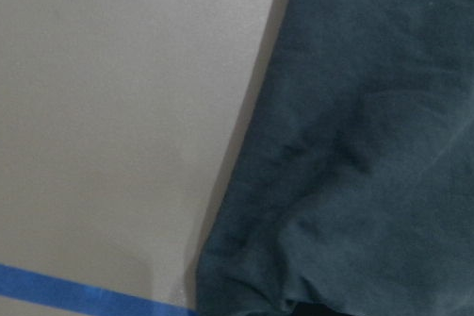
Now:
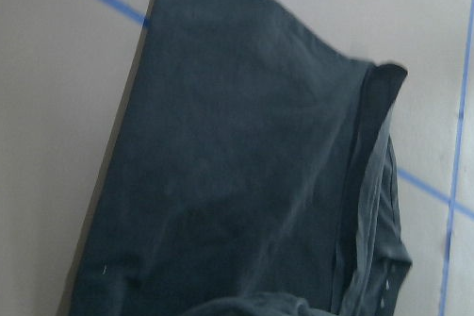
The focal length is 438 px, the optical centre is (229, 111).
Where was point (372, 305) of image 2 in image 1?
out of view
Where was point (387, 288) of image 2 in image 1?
out of view
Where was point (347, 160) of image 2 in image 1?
out of view
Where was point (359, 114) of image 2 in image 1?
out of view
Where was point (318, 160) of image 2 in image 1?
out of view
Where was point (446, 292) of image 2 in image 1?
out of view
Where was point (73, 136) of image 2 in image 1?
out of view
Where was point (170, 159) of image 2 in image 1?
out of view
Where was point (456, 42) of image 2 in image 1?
out of view
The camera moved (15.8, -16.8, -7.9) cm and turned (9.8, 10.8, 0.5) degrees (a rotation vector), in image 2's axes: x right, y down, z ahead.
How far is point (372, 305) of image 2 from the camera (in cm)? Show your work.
In image 1: out of view, so can't triangulate
Depth ≈ 47.4 cm
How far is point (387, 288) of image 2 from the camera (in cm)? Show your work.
In image 1: out of view, so can't triangulate
Depth ≈ 49.0 cm
